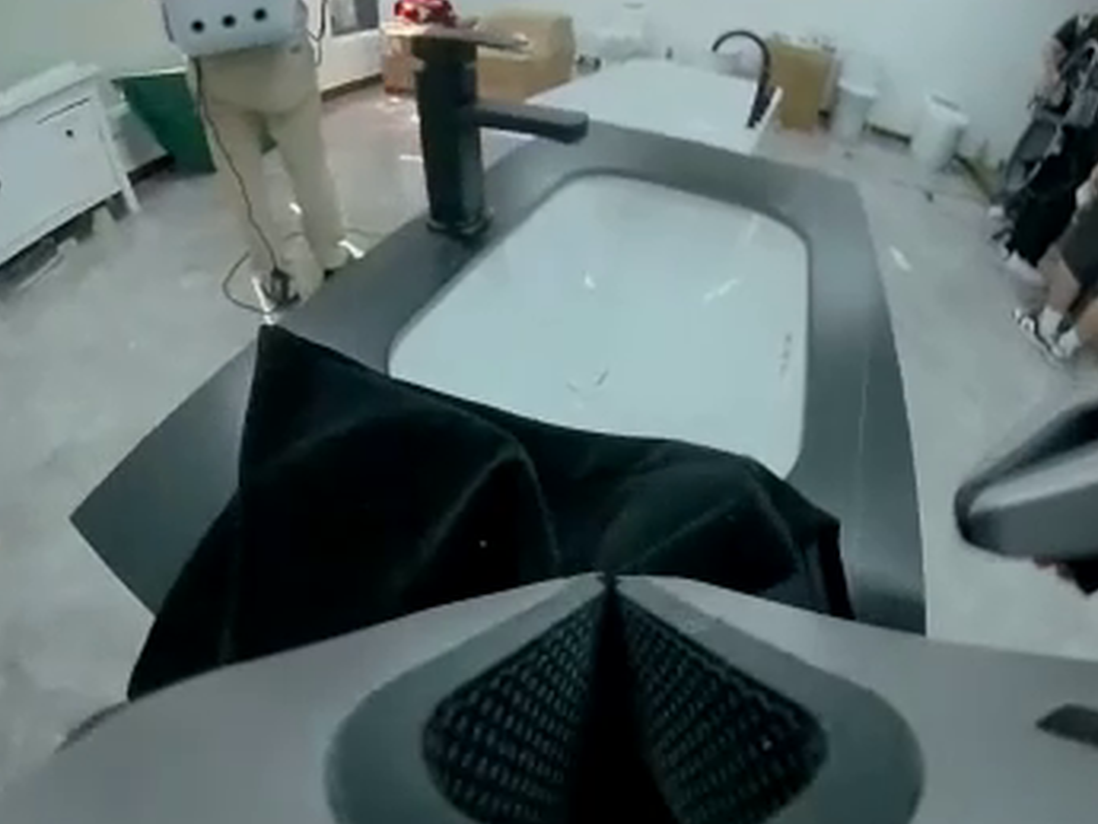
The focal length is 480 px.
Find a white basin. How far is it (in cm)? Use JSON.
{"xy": [647, 310], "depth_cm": 43.3}
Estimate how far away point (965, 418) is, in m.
1.447
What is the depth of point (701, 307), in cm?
43.7
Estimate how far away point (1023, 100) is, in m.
3.195
